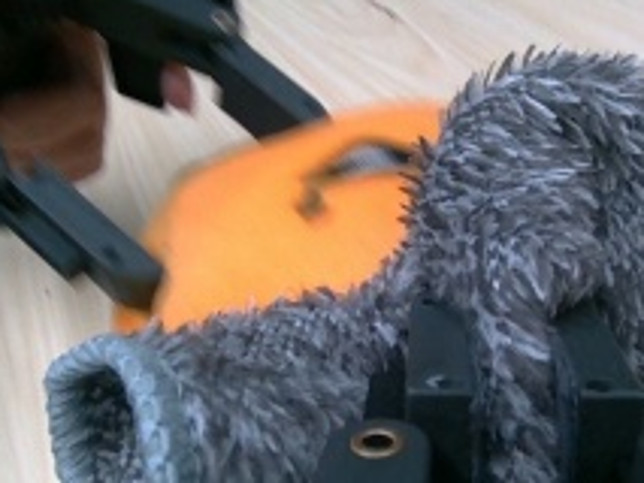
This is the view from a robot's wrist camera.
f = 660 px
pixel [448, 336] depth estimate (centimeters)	8
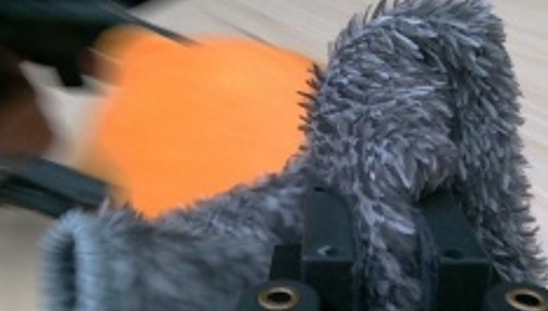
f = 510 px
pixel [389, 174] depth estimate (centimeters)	9
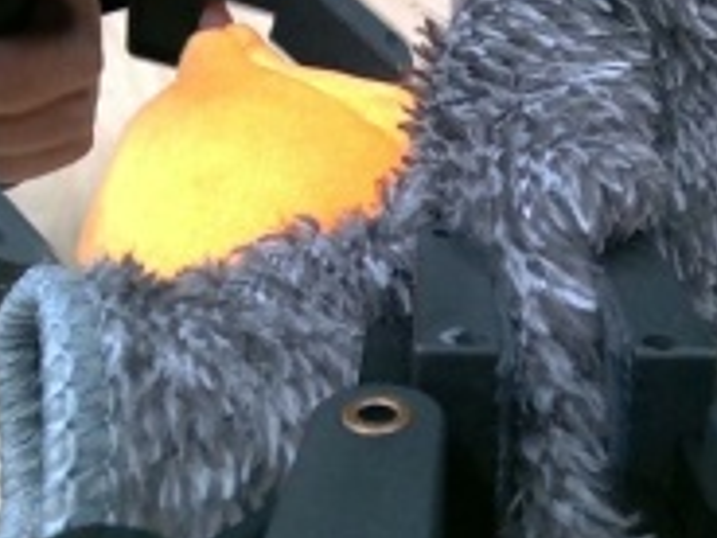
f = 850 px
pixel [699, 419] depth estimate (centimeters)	7
